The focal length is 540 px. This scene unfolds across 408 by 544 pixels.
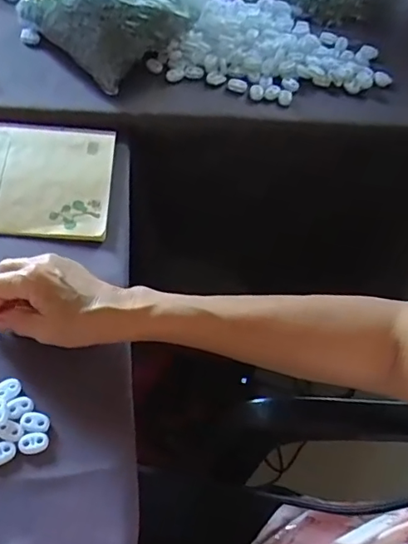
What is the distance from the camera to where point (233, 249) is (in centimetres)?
90.0

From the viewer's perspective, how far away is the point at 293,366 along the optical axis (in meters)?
0.435

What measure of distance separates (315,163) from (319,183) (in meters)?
0.047

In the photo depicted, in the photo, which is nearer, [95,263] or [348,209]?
[95,263]

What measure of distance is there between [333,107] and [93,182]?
29.9cm

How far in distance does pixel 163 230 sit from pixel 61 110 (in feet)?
0.949

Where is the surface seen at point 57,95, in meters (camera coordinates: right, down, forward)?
(-0.167, -0.198, 0.632)

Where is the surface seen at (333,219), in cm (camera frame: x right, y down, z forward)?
(18.9, -7.4, 84.0)

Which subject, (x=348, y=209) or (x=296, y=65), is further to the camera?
(x=348, y=209)

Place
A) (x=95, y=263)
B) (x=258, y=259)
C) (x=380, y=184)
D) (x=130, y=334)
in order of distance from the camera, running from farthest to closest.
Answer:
1. (x=258, y=259)
2. (x=380, y=184)
3. (x=95, y=263)
4. (x=130, y=334)

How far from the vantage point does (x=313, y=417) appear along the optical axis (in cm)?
47.8

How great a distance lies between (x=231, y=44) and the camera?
70.0 cm

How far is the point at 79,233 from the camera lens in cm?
52.6

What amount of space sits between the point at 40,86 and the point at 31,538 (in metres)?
0.493

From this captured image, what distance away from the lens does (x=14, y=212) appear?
0.527 meters

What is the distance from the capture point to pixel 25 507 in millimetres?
366

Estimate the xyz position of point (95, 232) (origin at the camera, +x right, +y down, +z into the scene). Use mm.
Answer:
(-105, -37, 527)

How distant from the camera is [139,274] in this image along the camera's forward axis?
939 mm

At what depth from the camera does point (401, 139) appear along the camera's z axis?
693 mm

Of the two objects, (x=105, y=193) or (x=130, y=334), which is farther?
(x=105, y=193)

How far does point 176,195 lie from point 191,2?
0.236 metres

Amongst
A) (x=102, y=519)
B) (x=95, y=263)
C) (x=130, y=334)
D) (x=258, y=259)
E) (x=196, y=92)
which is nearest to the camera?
(x=102, y=519)

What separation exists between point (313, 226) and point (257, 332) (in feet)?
1.513
